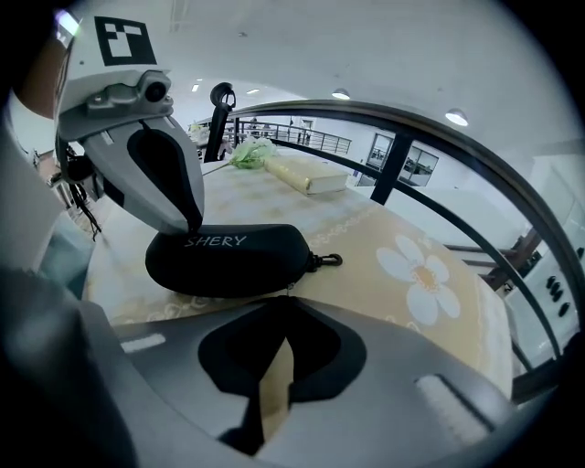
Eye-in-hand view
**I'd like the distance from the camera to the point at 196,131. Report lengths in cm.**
108.5 cm.

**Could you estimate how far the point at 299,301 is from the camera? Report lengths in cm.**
That's 10.0 cm.

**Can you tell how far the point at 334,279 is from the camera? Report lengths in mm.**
About 146 mm from the camera.

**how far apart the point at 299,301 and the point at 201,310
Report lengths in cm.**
They're about 8.7 cm apart.

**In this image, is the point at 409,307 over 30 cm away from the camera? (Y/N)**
N.

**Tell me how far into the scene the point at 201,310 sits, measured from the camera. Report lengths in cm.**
Its depth is about 9.9 cm.

